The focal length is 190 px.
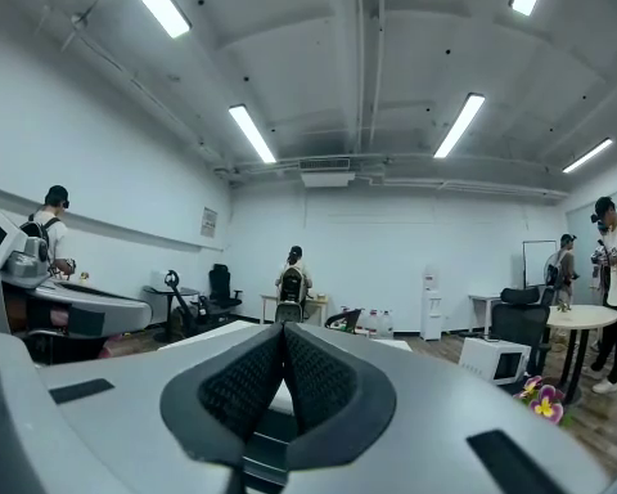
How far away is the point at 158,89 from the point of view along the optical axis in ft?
5.145

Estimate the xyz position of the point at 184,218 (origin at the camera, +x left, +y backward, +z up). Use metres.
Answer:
(2.098, -2.887, 0.467)

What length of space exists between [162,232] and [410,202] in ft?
14.225

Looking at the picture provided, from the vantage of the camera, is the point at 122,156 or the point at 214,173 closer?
the point at 122,156

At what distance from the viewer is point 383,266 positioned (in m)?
3.476

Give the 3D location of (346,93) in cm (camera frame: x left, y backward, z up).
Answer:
(-55.3, -213.8, 201.7)

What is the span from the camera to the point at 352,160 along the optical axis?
3204 millimetres

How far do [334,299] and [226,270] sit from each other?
2311 mm

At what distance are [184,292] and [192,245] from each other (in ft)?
3.485

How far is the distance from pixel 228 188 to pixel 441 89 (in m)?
4.321

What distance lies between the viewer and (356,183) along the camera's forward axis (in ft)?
12.319

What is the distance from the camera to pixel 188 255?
10.122ft

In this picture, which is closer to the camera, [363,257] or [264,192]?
[363,257]

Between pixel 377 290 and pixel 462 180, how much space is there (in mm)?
2488

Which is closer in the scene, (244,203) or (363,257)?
(363,257)

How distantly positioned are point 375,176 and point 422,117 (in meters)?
1.265

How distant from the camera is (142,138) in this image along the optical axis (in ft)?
6.023

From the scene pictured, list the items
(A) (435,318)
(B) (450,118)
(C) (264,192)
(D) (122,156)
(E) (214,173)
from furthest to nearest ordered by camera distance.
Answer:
(C) (264,192), (E) (214,173), (A) (435,318), (B) (450,118), (D) (122,156)

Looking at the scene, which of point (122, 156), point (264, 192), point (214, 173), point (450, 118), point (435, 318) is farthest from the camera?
point (264, 192)

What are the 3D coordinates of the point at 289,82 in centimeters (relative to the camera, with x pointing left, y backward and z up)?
(19.1, -197.6, 207.0)

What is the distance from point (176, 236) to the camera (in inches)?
108.93

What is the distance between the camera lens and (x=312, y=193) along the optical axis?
3.907m

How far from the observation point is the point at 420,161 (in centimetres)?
318.9
